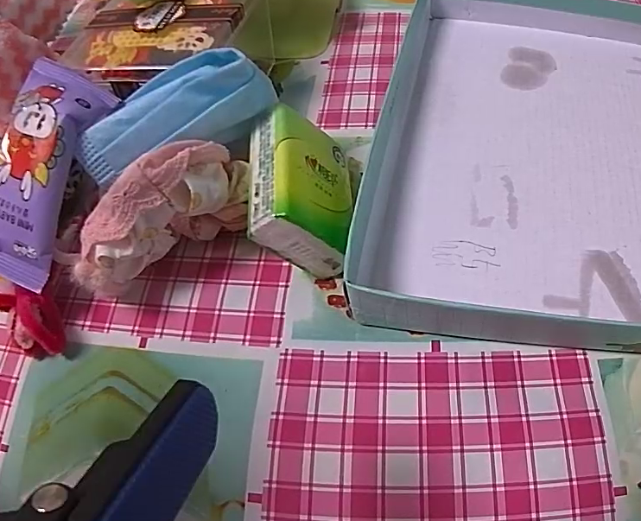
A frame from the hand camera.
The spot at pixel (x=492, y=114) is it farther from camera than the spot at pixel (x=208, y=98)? yep
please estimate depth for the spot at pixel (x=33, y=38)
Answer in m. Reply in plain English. That's 0.268 metres.
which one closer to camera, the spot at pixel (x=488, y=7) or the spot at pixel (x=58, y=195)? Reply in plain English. Looks like the spot at pixel (x=58, y=195).
